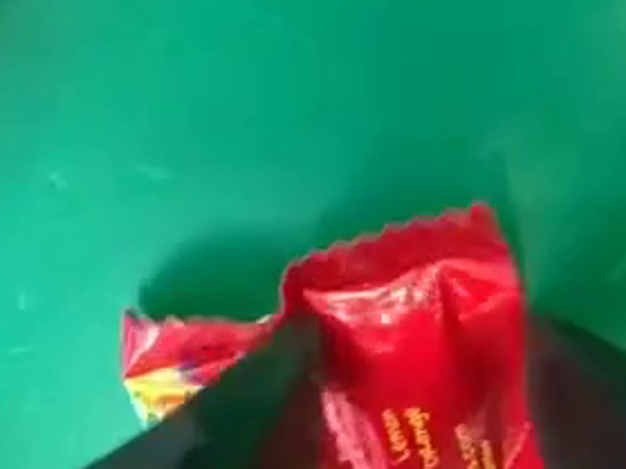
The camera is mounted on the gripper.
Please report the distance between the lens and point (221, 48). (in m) 0.098
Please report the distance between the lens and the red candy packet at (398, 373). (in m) 0.095
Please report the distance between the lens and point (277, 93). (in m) 0.098
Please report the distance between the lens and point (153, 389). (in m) 0.105
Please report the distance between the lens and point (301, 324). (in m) 0.099
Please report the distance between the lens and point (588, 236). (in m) 0.094
